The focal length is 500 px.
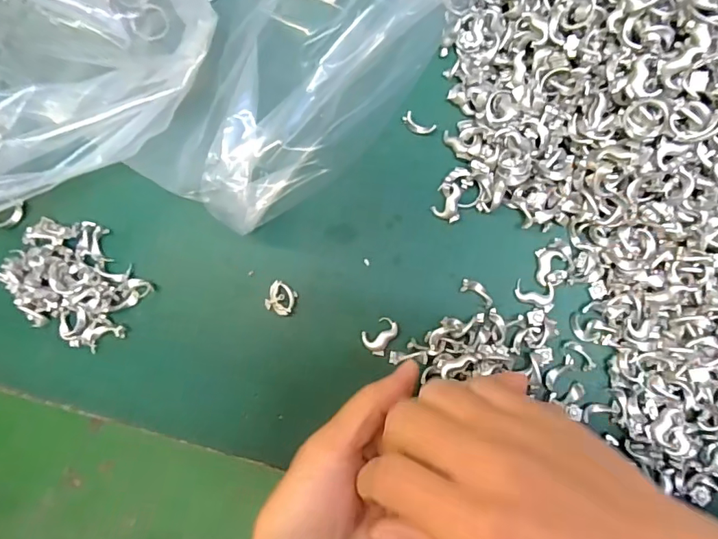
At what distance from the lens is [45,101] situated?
274 millimetres

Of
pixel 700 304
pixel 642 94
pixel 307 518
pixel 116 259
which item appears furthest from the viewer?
pixel 116 259

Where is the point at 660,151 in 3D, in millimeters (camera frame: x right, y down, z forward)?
(146, -57, 239)

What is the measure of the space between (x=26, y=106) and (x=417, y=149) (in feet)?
0.683

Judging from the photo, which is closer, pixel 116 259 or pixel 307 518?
pixel 307 518

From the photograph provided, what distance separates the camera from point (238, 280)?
0.281 metres

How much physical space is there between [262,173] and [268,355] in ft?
0.322

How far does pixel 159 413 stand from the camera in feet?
0.903

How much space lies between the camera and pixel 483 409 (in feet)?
0.626

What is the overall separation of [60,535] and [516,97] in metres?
1.069

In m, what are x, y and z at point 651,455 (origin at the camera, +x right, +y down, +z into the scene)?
(0.148, 0.094, 0.252)

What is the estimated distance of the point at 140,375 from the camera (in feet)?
0.919

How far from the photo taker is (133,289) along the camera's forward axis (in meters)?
0.284

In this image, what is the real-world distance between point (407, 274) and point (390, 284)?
1.1 cm

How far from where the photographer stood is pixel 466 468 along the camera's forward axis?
0.167 metres

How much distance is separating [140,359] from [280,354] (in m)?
0.078

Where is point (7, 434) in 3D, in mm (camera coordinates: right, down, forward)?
(-684, 321, 1004)

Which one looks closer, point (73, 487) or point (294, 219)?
point (294, 219)

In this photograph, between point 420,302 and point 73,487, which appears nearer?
point 420,302

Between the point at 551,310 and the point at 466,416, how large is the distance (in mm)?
108

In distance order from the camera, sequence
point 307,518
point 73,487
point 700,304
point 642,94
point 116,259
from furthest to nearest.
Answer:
point 73,487
point 116,259
point 700,304
point 642,94
point 307,518

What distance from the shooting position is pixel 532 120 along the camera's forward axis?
261mm

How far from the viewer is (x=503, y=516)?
0.153 metres
